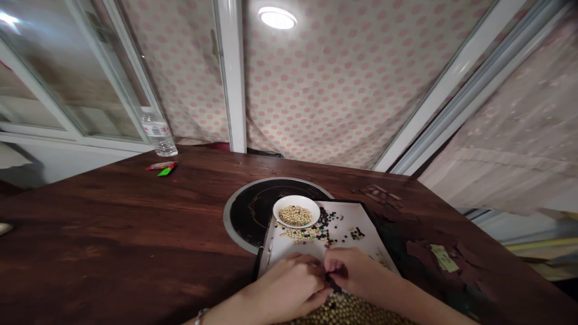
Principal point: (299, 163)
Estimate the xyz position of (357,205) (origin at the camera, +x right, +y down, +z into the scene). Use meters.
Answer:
(0.175, 0.167, 0.432)

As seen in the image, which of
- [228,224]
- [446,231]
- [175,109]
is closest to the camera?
[228,224]

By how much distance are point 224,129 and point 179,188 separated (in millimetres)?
393

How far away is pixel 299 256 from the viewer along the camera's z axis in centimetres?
23.9

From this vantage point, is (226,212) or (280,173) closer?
(226,212)

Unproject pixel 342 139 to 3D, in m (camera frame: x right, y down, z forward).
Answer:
(0.210, -0.164, 0.708)

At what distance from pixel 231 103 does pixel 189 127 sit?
13.15 inches

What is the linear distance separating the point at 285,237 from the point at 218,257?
0.126m

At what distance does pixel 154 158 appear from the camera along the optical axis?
53.0 centimetres

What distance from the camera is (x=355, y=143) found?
2.307 feet

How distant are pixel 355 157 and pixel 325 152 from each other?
0.188 m

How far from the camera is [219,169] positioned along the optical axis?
1.709 feet

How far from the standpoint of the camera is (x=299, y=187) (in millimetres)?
488

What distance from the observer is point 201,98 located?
0.594 metres

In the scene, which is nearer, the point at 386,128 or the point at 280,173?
the point at 280,173

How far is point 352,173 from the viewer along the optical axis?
663mm

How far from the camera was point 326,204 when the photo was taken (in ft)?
1.361

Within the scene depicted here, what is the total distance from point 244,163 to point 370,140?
0.609 m

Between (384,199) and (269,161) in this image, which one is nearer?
(384,199)

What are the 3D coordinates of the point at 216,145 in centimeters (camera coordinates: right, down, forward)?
(-49.7, -14.6, 85.3)

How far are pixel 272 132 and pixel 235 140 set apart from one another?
174 mm

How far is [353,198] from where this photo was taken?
1.535 feet

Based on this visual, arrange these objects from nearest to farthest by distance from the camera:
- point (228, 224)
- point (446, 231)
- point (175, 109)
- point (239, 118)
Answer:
1. point (228, 224)
2. point (446, 231)
3. point (239, 118)
4. point (175, 109)
